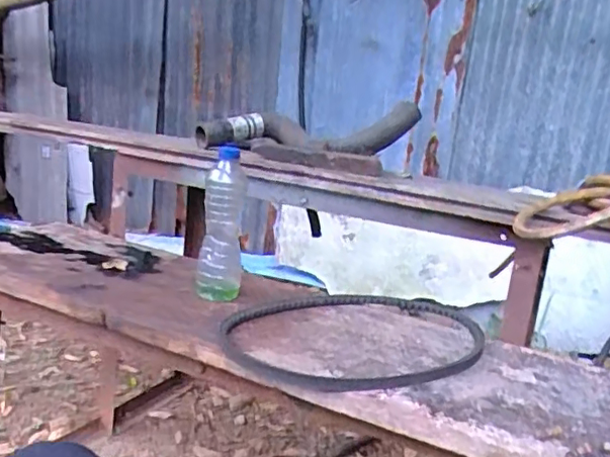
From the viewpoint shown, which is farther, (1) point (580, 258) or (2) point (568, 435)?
(1) point (580, 258)

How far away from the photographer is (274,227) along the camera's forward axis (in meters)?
2.588

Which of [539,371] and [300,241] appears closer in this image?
[539,371]

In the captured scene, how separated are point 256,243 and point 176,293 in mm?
1771

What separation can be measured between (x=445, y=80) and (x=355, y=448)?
1.168 metres

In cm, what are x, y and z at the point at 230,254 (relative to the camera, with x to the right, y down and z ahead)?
(-11.0, 3.8, 90.2)

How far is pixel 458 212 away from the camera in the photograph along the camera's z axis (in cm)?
89.4

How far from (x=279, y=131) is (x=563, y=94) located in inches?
39.82

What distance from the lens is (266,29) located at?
253.6 centimetres

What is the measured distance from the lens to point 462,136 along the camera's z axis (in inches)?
76.84

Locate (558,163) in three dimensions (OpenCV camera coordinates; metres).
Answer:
(0.778, -0.200, 1.881)

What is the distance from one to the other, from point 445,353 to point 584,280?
1287 millimetres

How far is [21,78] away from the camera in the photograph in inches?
84.71

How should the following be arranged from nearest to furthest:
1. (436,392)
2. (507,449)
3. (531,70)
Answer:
(507,449), (436,392), (531,70)

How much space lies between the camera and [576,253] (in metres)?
1.885

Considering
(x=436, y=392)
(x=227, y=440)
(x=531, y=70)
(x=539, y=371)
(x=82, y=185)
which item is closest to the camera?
(x=436, y=392)

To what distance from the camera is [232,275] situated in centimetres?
92.1

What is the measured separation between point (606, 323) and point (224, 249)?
1.480m

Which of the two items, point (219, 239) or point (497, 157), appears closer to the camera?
point (219, 239)

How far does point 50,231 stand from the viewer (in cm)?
113.5

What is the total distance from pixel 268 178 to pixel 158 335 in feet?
1.085

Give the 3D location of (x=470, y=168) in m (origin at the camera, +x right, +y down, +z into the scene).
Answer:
(0.537, -0.195, 1.987)

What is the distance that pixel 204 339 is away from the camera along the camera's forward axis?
0.800 m
